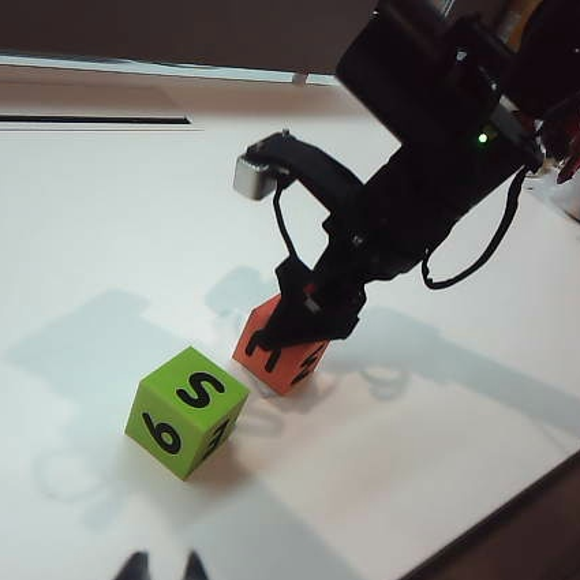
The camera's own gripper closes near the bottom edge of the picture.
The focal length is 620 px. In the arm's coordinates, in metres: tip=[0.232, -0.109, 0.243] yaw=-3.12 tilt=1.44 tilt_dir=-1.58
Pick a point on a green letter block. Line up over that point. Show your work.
Green letter block: pixel (186, 411)
Going straight down, the gripper lands: below the picture
Gap right in the picture ≈ 0.024 m
Gap up in the picture ≈ 0.200 m
Picture right, in the arm's axes = (cos(yaw), sin(yaw)) = (cos(-3.12), sin(-3.12)) = (-1.000, -0.022)
Picture up, in the arm's axes = (-sin(yaw), cos(yaw)) = (0.022, -1.000)
Move = gap right · picture right + gap up · picture up = 0.024 · (-1.000, -0.022) + 0.200 · (0.022, -1.000) = (-0.020, -0.201) m
Goal = tip + move = (0.232, -0.109) + (-0.020, -0.201) = (0.212, -0.310) m
Distance to move = √((-0.020)² + (-0.201)²) = 0.202 m
Lined up before moving (within 0.02 m)? 0.202 ≥ 0.02, so no
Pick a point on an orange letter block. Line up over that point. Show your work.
Orange letter block: pixel (280, 355)
Going straight down, the gripper lands: below the picture
Gap right in the picture ≈ 0.091 m
Gap up in the picture ≈ 0.294 m
Picture right, in the arm's axes = (cos(yaw), sin(yaw)) = (cos(-3.12), sin(-3.12)) = (-1.000, -0.022)
Picture up, in the arm's axes = (-sin(yaw), cos(yaw)) = (0.022, -1.000)
Move = gap right · picture right + gap up · picture up = 0.091 · (-1.000, -0.022) + 0.294 · (0.022, -1.000) = (-0.085, -0.296) m
Goal = tip + move = (0.232, -0.109) + (-0.085, -0.296) = (0.147, -0.405) m
Distance to move = √((-0.085)² + (-0.296)²) = 0.308 m
Lined up before moving (within 0.02 m)? 0.308 ≥ 0.02, so no
